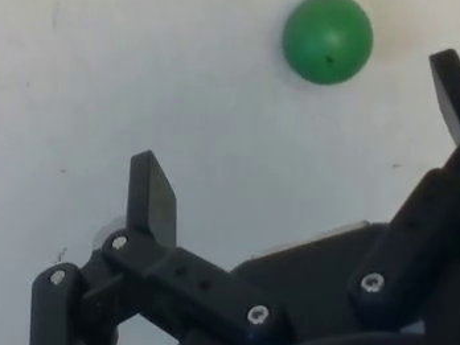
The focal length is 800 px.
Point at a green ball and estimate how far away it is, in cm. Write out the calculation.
Position in the image: (327, 36)
Opposite edges: (294, 72), (360, 6)
Span in the image = √((360 - 294)² + (72 - 6)²) = 93 px
Real span ≈ 4.4 cm
Depth = focal length · real span / span in the image = 800 · 4.4 / 93 = 37.8 cm
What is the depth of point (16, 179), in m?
0.50
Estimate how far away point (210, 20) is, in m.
0.42
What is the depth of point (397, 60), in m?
0.43
